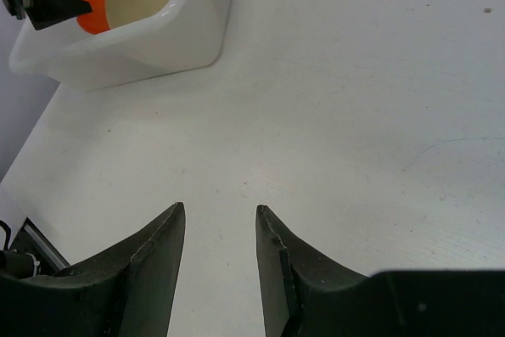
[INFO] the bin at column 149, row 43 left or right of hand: left
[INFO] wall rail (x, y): no wall rail visible
